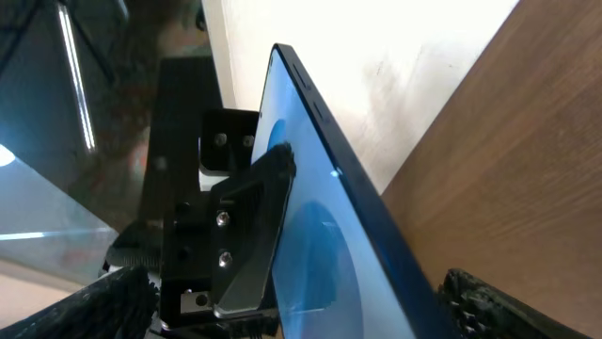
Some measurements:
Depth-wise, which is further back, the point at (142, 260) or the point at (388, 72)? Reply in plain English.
Of the two, the point at (142, 260) and the point at (388, 72), the farther is the point at (388, 72).

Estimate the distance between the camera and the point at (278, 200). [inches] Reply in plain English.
Along the camera's viewing axis, the point at (278, 200) is 4.6 inches out.

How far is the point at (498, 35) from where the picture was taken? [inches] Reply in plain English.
Along the camera's viewing axis, the point at (498, 35) is 16.5 inches out.

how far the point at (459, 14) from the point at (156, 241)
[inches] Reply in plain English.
Straight-line distance, the point at (459, 14) to the point at (156, 241): 17.4 inches.

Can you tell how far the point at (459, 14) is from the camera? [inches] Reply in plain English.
Along the camera's viewing axis, the point at (459, 14) is 15.6 inches out.

